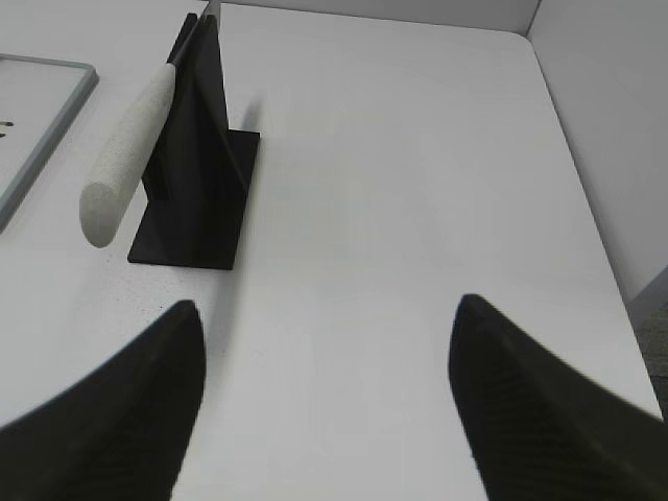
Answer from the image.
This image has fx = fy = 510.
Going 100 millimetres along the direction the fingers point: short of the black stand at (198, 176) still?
Yep.
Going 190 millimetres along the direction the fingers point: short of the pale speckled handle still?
Nope.
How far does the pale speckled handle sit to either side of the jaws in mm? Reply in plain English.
I'd say 99 millimetres to the left.
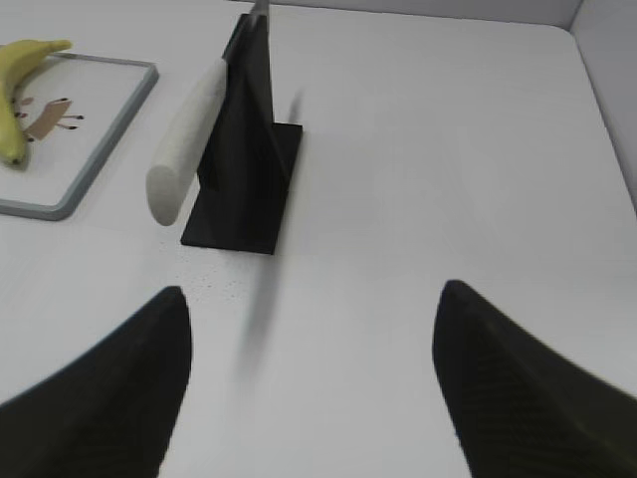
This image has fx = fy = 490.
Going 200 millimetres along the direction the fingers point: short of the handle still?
Nope.
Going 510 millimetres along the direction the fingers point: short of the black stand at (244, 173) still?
Nope.
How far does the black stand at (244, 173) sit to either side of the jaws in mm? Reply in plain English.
I'd say 52 millimetres to the left.
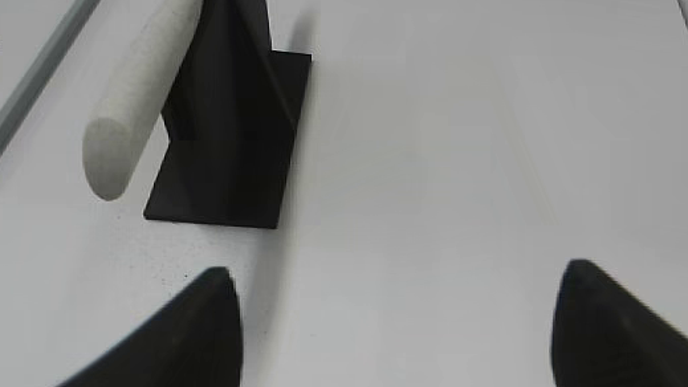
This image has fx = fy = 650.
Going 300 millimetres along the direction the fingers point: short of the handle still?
Nope.
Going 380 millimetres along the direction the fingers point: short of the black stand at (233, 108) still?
Nope.
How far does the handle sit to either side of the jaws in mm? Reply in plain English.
I'd say 100 millimetres to the left.
